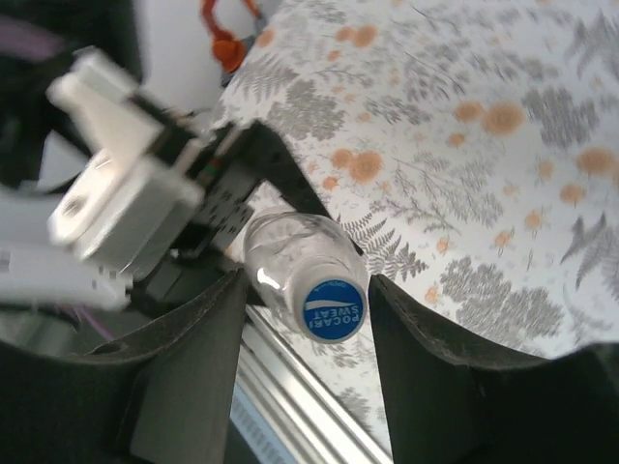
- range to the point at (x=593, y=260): 35.8 centimetres
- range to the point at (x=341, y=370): 45.8 centimetres
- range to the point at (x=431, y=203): 45.6 centimetres
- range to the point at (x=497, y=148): 43.3 centimetres
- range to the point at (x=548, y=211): 38.9 centimetres
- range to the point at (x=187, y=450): 8.0 centimetres
